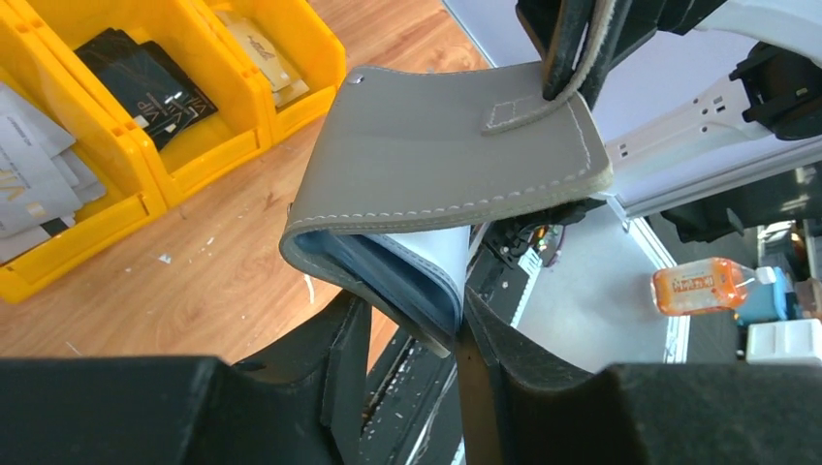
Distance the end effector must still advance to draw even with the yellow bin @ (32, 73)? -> 203 mm
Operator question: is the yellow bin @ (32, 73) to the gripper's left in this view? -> yep
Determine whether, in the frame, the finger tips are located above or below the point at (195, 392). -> above
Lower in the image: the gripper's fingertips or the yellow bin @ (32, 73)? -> the gripper's fingertips
